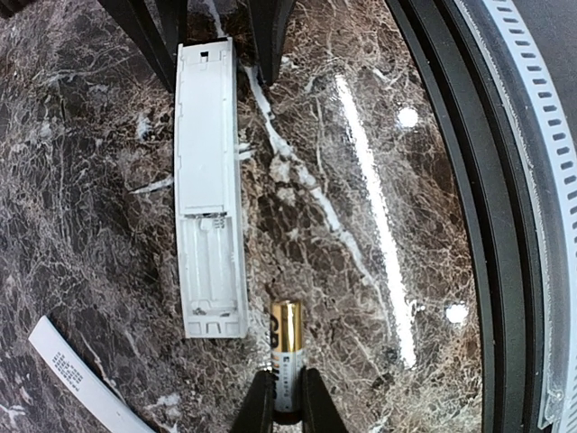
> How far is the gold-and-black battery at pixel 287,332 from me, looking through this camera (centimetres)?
About 8.8 cm from the camera.
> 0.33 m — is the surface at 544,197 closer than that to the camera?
Yes.
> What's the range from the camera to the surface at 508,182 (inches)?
Around 6.3 in.
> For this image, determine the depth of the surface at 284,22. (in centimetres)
Roughly 13.1 cm from the viewpoint.
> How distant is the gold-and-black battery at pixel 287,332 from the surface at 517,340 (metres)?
~0.178 m
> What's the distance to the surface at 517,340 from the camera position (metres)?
Close to 0.155 m.
